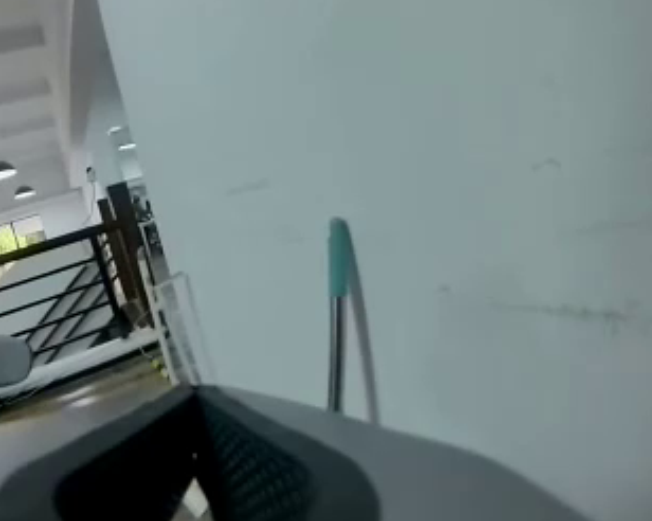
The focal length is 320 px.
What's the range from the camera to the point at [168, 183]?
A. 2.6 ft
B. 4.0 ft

A

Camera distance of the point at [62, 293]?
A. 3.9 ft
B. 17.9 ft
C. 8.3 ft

C

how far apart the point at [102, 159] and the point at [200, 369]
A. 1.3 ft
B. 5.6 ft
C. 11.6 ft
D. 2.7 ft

C

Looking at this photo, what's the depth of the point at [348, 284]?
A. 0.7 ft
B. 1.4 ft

B

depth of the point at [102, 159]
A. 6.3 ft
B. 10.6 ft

B

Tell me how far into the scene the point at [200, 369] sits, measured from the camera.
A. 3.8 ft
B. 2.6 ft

A

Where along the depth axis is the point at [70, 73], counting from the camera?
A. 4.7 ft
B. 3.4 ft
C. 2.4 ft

A

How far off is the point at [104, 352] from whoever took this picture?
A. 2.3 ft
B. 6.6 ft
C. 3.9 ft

B

